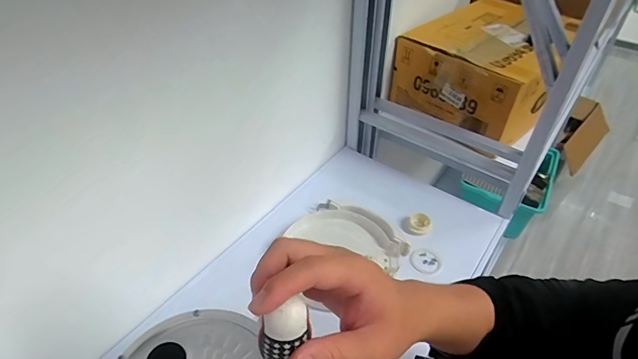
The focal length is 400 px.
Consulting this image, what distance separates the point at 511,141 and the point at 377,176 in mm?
393

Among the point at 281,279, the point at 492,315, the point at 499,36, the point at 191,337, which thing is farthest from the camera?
the point at 499,36

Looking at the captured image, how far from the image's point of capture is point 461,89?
96.3cm

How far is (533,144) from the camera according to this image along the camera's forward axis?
107.1 centimetres

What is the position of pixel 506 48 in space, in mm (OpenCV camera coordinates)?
(481, -334, 1019)

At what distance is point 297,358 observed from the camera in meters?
0.252

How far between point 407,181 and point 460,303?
64.5 centimetres

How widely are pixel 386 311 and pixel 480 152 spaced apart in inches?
27.19

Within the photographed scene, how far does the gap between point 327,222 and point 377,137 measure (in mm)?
383

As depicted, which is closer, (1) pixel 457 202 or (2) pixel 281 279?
(2) pixel 281 279

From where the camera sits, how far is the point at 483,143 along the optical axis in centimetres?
86.1

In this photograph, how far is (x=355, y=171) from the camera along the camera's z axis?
1.003m

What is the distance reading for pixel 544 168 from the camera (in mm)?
1763

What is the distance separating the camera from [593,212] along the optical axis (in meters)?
2.378

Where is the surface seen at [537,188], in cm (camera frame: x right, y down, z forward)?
(96.2, 4.0, 175.4)

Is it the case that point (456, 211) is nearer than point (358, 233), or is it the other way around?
point (358, 233)

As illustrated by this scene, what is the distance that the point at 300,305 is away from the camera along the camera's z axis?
252 millimetres

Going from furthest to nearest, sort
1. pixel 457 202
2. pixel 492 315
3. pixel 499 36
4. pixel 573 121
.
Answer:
pixel 573 121 > pixel 499 36 > pixel 457 202 > pixel 492 315

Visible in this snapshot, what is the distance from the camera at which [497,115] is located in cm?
94.1

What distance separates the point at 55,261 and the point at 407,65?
0.901m

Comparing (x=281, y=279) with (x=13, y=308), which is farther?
(x=13, y=308)

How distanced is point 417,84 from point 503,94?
0.741ft

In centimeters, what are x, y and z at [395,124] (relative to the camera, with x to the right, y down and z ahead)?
(17.8, -12.8, 92.9)
